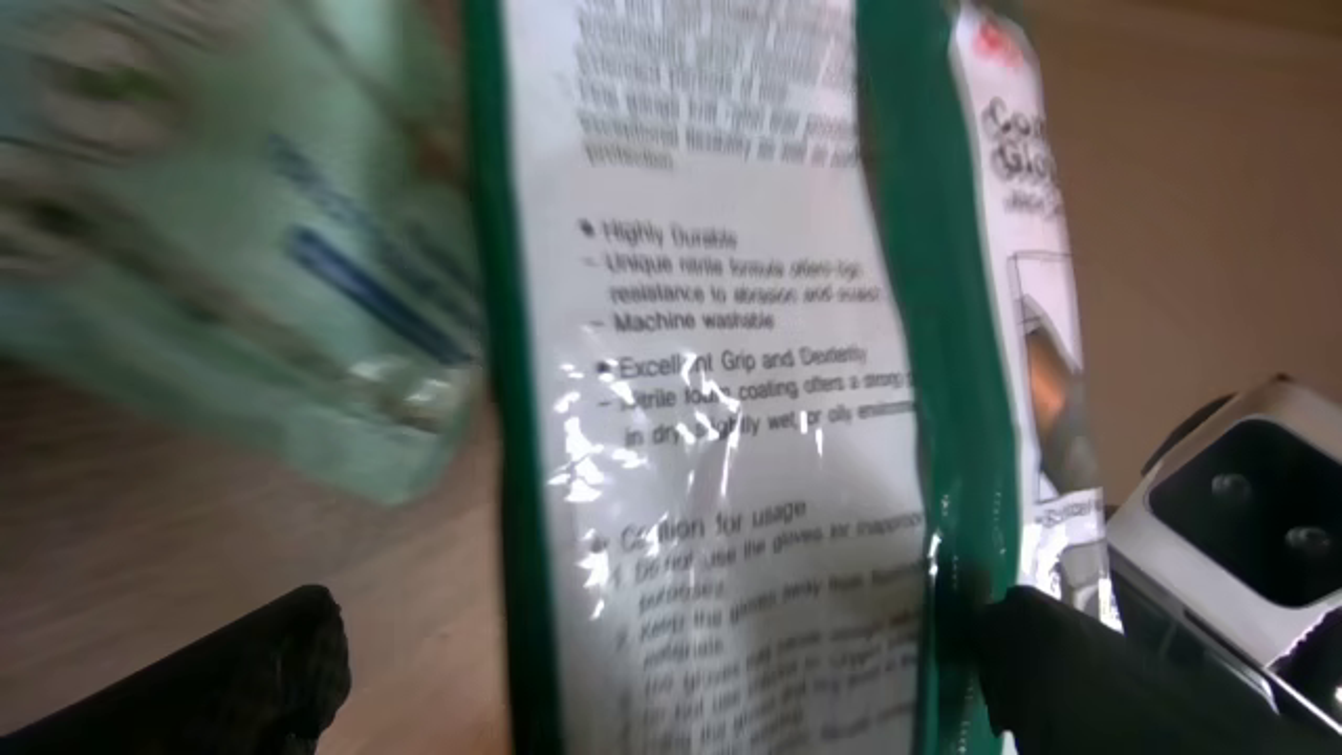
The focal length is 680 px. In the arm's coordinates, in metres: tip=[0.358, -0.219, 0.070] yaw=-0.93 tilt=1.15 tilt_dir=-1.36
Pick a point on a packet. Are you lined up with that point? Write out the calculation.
Packet: pixel (240, 273)
Going straight down, the gripper lands at: (231, 404)
Gap right in the image ≈ 0.013 m
Gap up in the image ≈ 0.020 m
Image right, in the arm's axes = (cos(yaw), sin(yaw)) = (cos(-0.93), sin(-0.93)) = (0.598, -0.802)
Image up, in the arm's axes = (-sin(yaw), cos(yaw)) = (0.802, 0.598)
Move = gap right × image right + gap up × image up = 0.013 × (0.598, -0.802) + 0.020 × (0.802, 0.598) = (0.024, 0.002) m
Goal = tip + move = (0.358, -0.219) + (0.024, 0.002) = (0.382, -0.217) m
Length of the move = √(0.024² + 0.002²) = 0.024 m
Lined up (within 0.02 m)? 0.024 ≥ 0.02, so no
